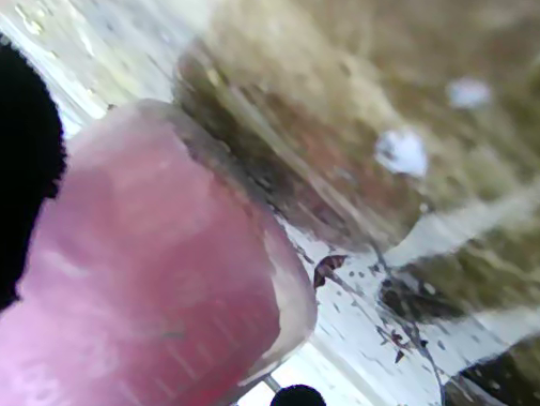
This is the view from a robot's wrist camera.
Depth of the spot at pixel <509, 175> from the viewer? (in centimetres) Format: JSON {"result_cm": 5}
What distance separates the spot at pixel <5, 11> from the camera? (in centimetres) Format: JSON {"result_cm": 19}
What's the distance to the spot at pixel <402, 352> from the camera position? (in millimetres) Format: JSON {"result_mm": 122}
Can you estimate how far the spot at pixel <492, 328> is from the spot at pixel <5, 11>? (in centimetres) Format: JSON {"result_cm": 18}
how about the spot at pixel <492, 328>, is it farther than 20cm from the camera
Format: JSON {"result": false}
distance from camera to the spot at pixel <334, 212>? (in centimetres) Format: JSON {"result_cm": 9}
